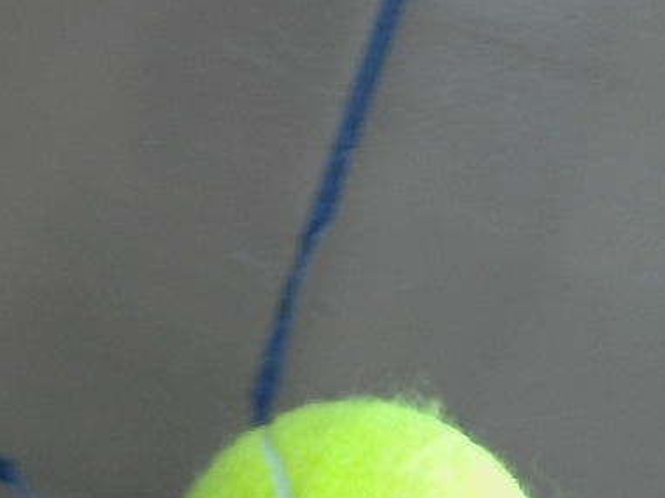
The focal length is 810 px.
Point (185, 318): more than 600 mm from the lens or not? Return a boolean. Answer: False
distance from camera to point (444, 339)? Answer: Roughly 349 mm.
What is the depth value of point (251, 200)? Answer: Roughly 349 mm.
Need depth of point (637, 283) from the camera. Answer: Roughly 353 mm.
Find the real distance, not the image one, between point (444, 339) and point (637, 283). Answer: Roughly 85 mm.
